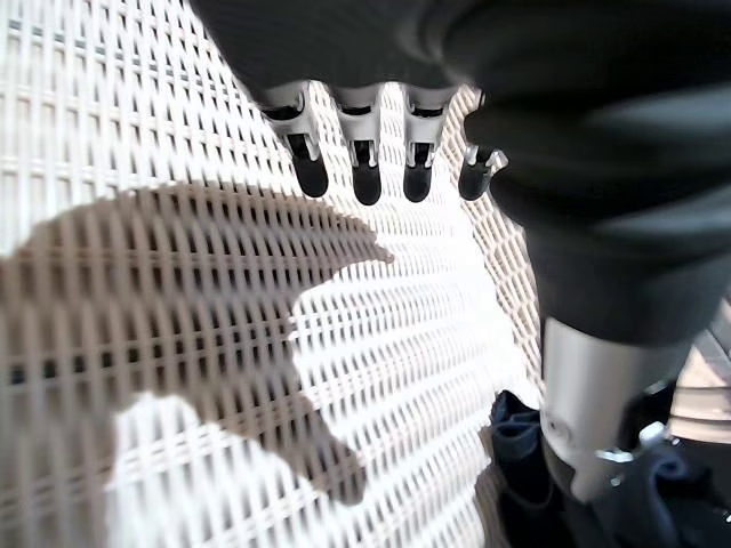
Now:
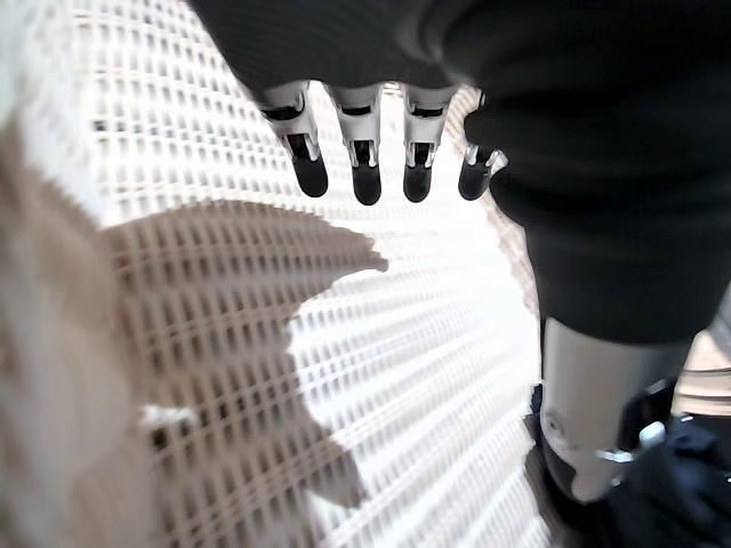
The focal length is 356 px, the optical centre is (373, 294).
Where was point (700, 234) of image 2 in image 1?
on the gripper
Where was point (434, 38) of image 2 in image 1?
on the gripper
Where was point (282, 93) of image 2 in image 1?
on the gripper
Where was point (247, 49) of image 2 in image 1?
on the gripper
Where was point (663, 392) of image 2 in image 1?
on the gripper
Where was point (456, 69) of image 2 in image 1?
on the gripper
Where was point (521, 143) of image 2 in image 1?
on the gripper
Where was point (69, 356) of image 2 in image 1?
out of view
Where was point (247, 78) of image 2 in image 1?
on the gripper
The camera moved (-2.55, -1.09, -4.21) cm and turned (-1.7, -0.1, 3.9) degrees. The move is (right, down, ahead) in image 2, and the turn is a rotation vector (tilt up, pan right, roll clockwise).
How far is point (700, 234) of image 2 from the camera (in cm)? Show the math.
In image 1: it moves with the camera, so can't triangulate
Depth ≈ 5.2 cm
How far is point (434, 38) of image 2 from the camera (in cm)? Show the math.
In image 1: it moves with the camera, so can't triangulate
Depth ≈ 5.4 cm
